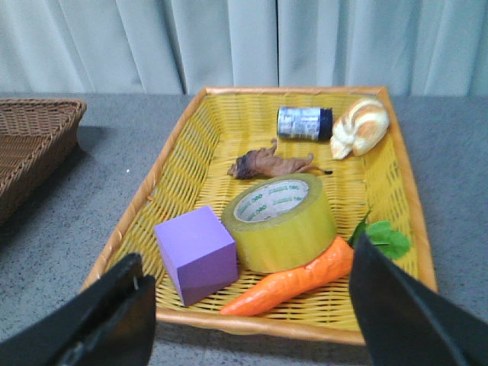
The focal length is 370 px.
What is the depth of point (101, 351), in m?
0.082
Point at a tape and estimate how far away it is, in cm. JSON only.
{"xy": [280, 221], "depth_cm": 33.5}
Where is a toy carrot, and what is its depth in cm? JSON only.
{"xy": [293, 280], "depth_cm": 33.9}
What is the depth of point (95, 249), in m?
0.444
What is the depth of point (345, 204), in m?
0.462
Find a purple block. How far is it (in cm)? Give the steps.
Position in the image: (197, 254)
Edges: (180, 215), (218, 290)
Apparent size = √((218 - 180)² + (290 - 215)²) = 84 px
Real size ≈ 7.9 cm
Depth = focal length × real size / apparent size = 370 × 7.9 / 84 = 34.8 cm
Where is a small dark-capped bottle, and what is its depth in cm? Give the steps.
Position in the image: (303, 124)
Edges: (277, 123), (331, 124)
Apparent size = √((331 - 277)² + (124 - 123)²) = 54 px
Real size ≈ 8.0 cm
Depth = focal length × real size / apparent size = 370 × 8.0 / 54 = 54.8 cm
